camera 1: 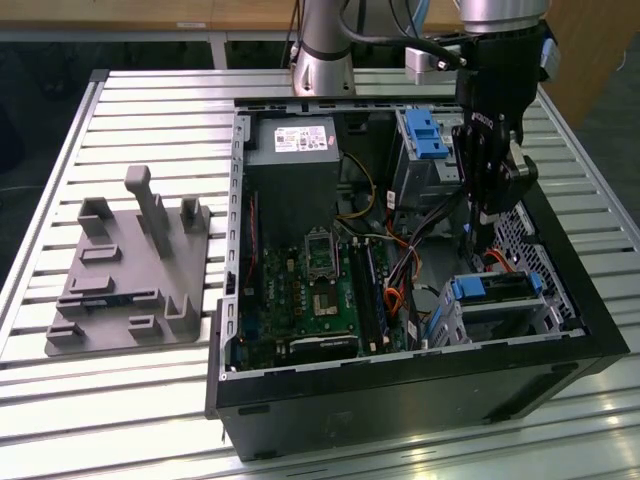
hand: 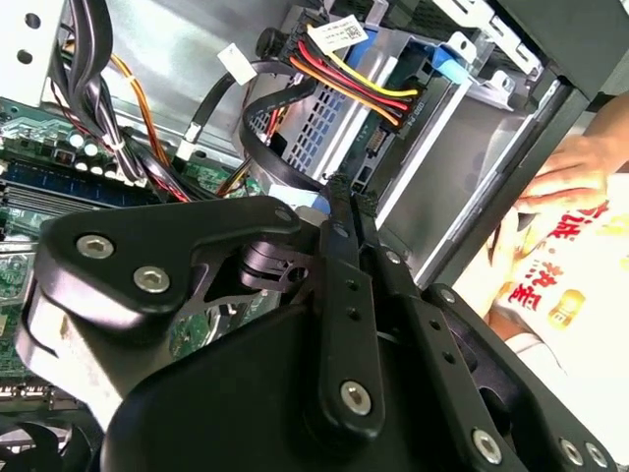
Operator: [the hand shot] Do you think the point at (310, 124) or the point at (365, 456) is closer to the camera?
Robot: point at (365, 456)
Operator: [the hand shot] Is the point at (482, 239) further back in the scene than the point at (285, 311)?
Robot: Yes.
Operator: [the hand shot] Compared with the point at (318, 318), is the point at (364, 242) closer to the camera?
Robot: No.
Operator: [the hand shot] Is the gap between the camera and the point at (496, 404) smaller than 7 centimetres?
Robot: No.
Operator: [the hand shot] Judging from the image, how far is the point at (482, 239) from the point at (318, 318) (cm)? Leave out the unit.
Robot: 17.3
